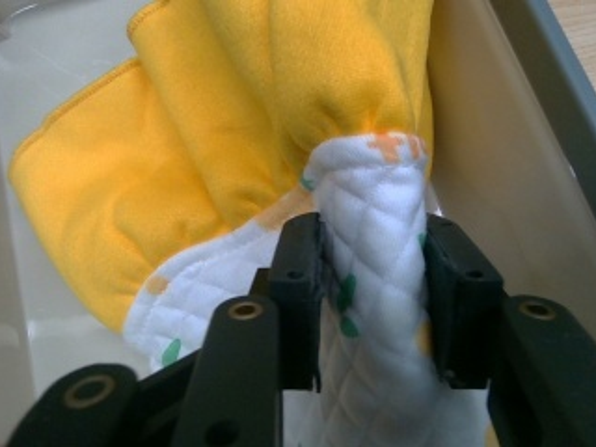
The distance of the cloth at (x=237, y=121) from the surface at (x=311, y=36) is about 4.6 cm.
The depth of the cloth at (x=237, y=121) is 12.3 cm.
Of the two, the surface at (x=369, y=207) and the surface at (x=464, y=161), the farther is the surface at (x=464, y=161).
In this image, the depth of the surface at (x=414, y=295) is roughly 7.7 cm.
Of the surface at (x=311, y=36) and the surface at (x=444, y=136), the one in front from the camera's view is the surface at (x=311, y=36).
